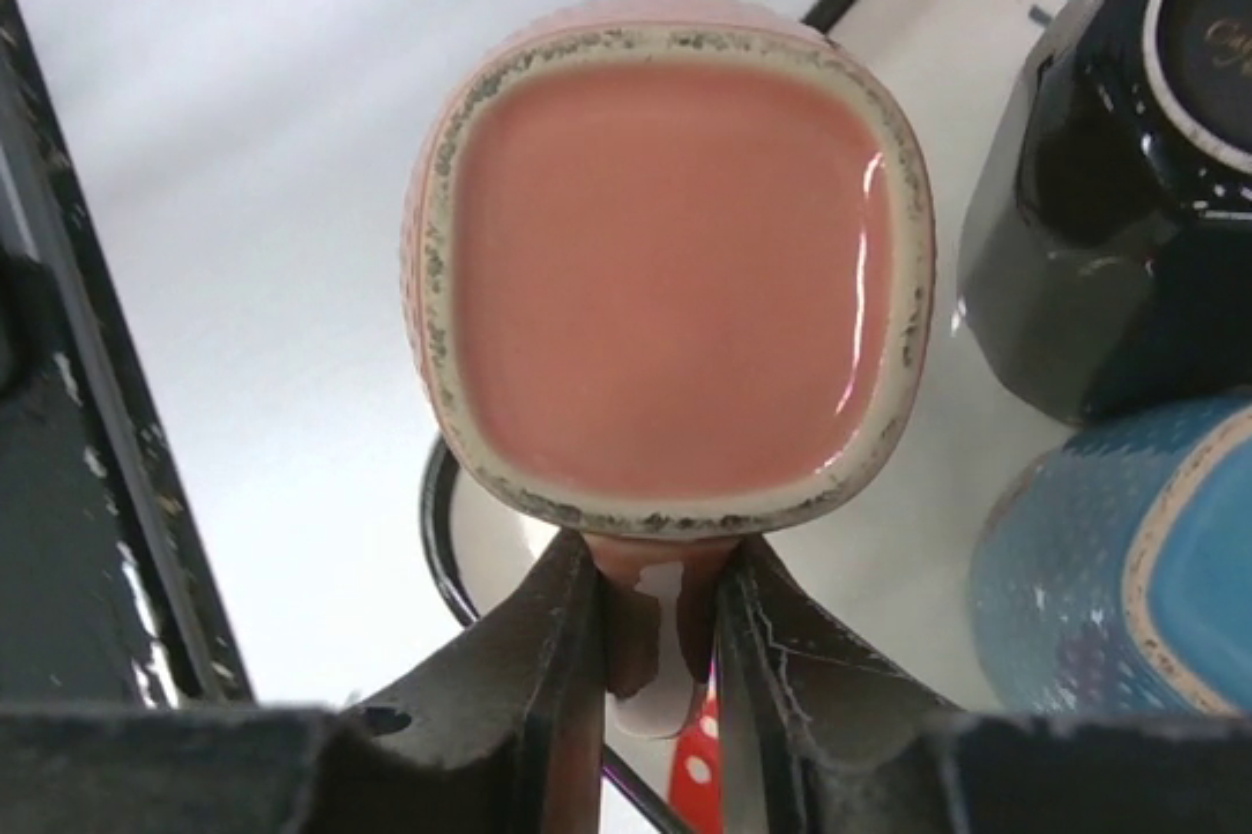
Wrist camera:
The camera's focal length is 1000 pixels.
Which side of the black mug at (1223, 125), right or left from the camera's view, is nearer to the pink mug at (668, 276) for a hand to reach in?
left
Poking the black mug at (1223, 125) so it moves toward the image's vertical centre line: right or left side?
right
